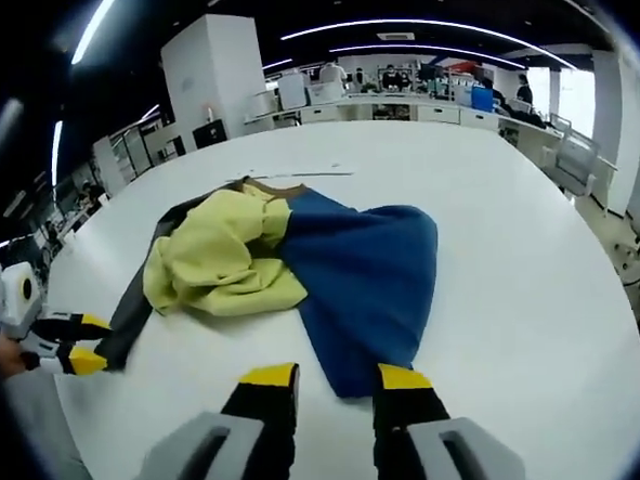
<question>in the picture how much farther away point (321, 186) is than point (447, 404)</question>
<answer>Roughly 10.2 in.</answer>
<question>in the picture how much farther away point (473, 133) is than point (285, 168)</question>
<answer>Roughly 3.8 in.</answer>
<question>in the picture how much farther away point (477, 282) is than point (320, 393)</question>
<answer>Roughly 1.9 in.</answer>
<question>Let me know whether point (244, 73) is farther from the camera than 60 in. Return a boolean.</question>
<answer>True</answer>
